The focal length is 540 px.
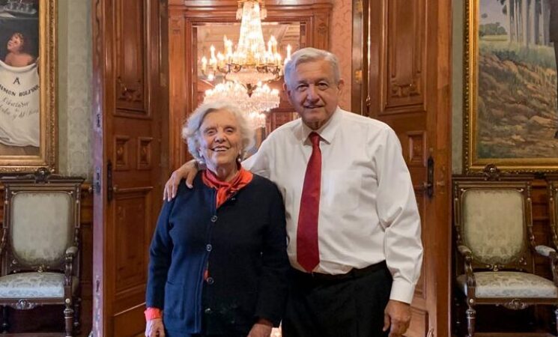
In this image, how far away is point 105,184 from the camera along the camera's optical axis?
9.96 feet

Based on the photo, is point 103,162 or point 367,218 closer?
point 367,218

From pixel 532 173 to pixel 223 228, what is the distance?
297 centimetres

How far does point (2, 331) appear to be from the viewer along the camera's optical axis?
12.1ft

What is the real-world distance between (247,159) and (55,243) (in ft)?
7.05

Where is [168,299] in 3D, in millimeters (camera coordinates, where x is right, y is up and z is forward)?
(-351, -419, 1719)

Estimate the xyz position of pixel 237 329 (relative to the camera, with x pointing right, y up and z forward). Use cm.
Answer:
(-13, -50, 167)

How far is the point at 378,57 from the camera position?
3.48 meters

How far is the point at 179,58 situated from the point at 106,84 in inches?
176

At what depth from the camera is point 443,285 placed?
10.0 feet

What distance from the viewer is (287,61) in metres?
1.87

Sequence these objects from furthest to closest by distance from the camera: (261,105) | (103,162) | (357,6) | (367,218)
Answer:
(261,105) → (357,6) → (103,162) → (367,218)

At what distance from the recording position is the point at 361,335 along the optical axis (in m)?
1.73

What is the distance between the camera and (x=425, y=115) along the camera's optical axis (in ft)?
10.0

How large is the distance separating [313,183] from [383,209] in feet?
0.81

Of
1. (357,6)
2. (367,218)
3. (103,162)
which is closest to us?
(367,218)

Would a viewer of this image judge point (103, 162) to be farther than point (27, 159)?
No

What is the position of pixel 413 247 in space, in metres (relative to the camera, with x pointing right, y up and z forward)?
(0.43, -0.25, 1.74)

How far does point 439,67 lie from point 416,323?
1.52 m

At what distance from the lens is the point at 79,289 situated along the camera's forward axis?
349cm

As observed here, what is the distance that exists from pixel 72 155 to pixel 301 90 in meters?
2.62

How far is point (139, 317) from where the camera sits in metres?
3.44

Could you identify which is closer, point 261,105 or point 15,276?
point 15,276
